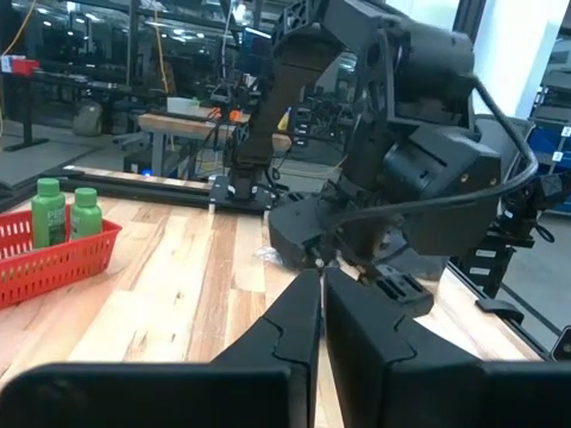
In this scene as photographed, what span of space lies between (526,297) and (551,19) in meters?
2.439

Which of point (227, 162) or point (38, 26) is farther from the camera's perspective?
point (38, 26)

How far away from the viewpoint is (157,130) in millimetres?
1887

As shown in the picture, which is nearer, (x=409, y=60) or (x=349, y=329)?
(x=349, y=329)

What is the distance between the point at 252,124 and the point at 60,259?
370mm

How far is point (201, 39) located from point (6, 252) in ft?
11.412

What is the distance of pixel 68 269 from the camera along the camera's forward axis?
1.396ft

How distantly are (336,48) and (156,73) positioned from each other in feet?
11.398

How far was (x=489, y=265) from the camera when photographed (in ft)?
2.763

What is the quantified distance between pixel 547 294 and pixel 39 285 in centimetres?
308.3

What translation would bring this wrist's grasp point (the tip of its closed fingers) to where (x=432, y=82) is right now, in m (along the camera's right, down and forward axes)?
(0.095, -0.115, 0.168)

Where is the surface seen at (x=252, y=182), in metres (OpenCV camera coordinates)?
(-0.064, -0.061, 0.755)

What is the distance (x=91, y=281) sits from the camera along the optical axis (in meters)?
0.453

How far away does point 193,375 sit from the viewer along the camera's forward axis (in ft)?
0.113

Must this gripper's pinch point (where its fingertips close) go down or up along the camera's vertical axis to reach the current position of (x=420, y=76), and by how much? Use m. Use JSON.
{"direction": "up", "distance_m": 0.118}

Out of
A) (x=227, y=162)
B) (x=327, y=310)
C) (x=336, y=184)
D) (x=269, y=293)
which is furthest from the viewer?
(x=227, y=162)

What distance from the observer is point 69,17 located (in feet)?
11.330

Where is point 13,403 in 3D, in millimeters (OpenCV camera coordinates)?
(-25, 18, 36)

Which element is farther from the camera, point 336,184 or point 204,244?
point 204,244

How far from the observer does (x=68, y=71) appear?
3564 mm

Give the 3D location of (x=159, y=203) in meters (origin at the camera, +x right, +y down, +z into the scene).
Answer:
(-0.240, -0.019, 0.739)

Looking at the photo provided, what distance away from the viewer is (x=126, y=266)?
0.499m

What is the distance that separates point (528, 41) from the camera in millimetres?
3302

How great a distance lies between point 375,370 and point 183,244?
1.810ft

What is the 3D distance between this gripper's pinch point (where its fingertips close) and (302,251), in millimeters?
196

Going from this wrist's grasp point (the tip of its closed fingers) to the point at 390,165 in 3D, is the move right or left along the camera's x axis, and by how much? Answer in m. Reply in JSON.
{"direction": "right", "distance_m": 0.065}

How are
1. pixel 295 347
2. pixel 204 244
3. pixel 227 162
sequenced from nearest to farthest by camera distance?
pixel 295 347 → pixel 204 244 → pixel 227 162
